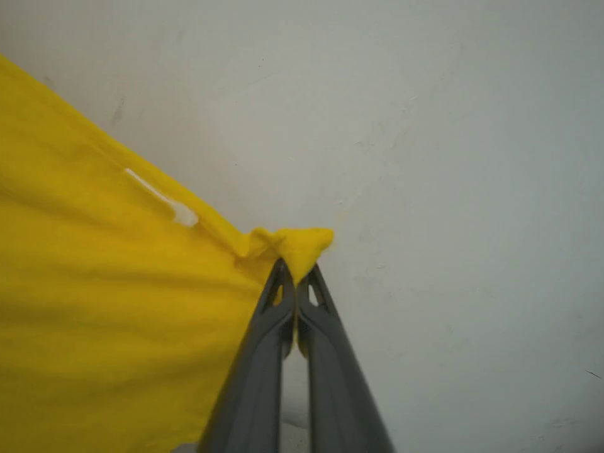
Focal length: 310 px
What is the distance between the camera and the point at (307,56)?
23.4 centimetres.
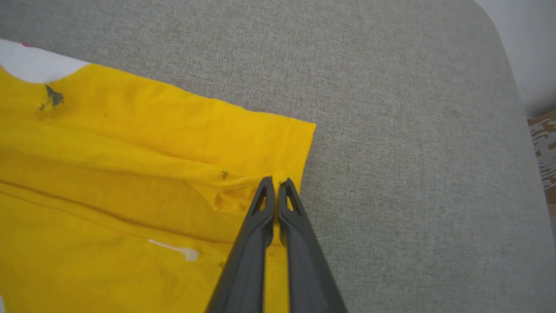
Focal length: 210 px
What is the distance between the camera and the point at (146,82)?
13.4 centimetres.
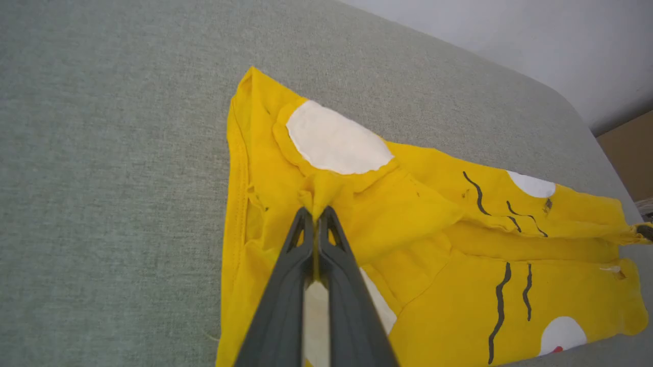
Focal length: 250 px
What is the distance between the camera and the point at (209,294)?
13.5 centimetres.
